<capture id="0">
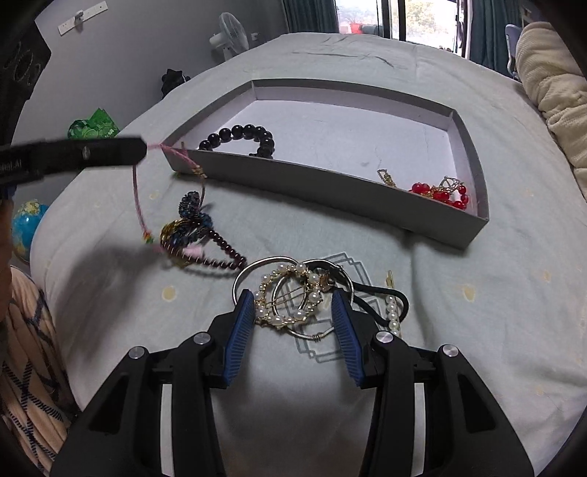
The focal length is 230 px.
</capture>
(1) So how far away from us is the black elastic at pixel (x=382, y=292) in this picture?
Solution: 12.6 cm
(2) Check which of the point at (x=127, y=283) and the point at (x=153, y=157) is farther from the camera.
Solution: The point at (x=153, y=157)
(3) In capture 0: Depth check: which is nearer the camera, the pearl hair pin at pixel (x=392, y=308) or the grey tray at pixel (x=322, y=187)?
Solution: The pearl hair pin
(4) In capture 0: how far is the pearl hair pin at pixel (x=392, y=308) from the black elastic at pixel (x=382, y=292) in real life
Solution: 1.2 cm
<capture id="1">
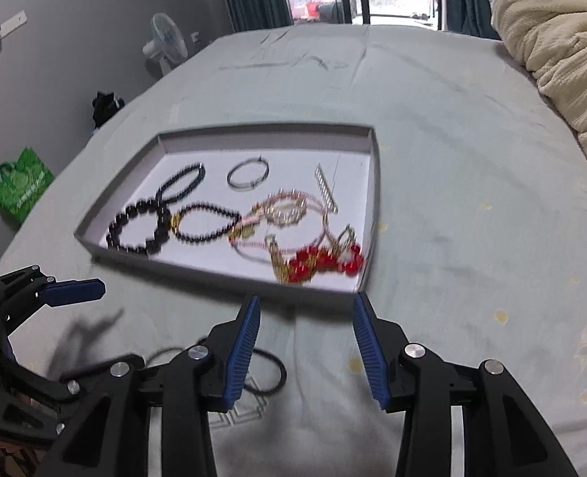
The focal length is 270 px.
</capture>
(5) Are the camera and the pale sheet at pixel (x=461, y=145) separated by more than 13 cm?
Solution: Yep
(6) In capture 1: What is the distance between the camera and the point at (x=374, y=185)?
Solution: 21.8 cm
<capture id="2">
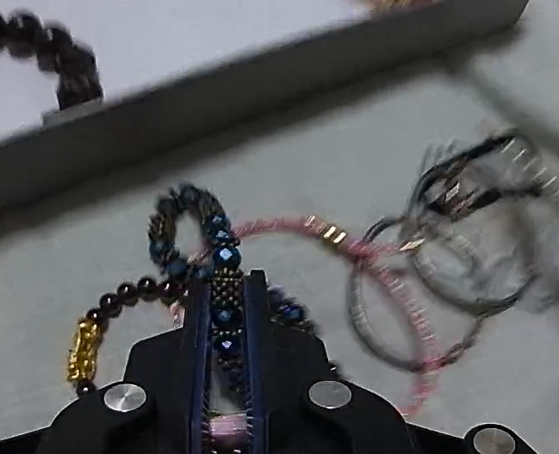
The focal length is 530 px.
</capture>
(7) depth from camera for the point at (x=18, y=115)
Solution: 15.5 cm
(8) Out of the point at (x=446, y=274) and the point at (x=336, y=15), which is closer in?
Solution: The point at (x=446, y=274)
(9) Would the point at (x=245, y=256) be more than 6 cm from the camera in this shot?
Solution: Yep
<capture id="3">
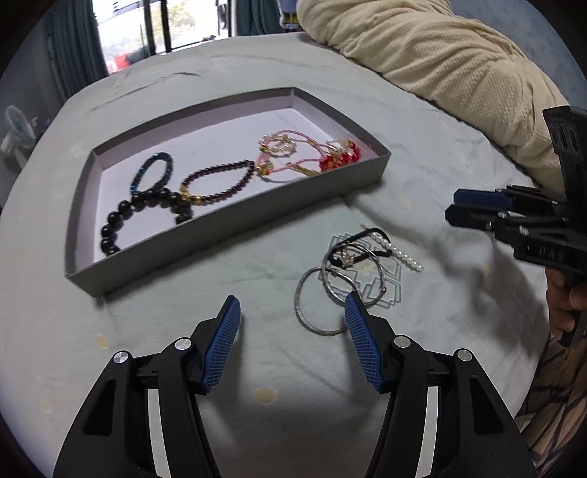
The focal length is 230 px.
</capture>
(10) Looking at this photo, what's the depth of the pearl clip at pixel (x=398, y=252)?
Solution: 17.3 cm
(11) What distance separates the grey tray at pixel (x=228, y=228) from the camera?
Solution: 15.1 cm
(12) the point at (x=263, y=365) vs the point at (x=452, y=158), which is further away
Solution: The point at (x=452, y=158)
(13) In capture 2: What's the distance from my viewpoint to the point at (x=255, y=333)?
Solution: 9.9 cm
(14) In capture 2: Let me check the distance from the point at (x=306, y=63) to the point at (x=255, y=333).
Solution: 8.9 cm
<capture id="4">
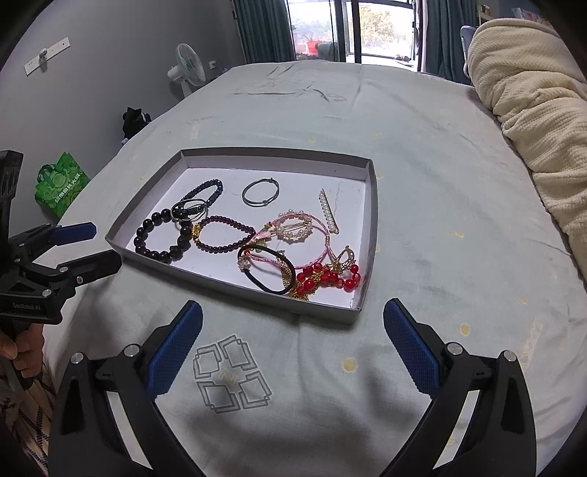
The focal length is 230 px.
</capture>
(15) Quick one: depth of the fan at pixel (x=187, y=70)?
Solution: 116.8 cm
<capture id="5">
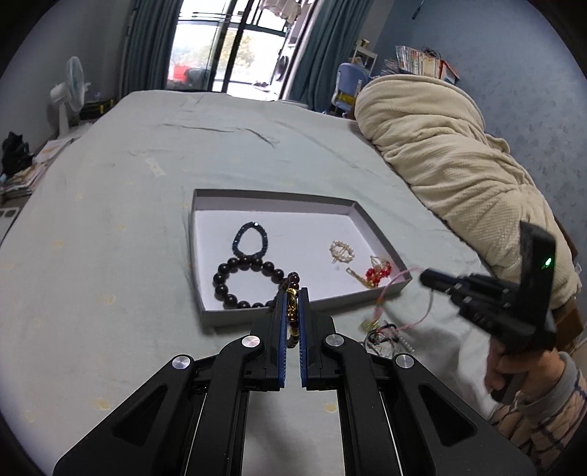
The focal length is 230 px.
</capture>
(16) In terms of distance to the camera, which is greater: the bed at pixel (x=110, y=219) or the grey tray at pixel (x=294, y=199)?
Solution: The grey tray
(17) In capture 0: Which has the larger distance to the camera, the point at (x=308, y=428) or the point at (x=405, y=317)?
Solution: The point at (x=405, y=317)
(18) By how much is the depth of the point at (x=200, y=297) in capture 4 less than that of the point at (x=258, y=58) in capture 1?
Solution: 38.7 cm
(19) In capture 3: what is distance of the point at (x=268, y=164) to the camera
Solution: 21.0 cm
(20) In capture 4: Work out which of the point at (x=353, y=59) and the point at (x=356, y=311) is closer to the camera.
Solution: The point at (x=356, y=311)
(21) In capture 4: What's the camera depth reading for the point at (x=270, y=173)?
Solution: 29.8 cm
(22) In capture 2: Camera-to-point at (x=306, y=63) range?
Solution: 15.4 cm
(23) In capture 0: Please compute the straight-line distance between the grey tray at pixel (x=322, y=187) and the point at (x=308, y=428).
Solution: 14.9 cm
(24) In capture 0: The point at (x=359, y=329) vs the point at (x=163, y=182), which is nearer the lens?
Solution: The point at (x=359, y=329)
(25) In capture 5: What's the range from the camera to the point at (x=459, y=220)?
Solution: 57.4 cm
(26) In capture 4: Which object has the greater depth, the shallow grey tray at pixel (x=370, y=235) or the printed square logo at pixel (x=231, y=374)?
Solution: The shallow grey tray
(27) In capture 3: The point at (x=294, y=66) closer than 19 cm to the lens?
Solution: Nope
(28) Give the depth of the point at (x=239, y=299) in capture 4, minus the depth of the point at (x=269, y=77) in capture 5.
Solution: -278.8 cm
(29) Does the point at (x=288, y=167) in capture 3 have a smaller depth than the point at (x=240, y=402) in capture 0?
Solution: Nope
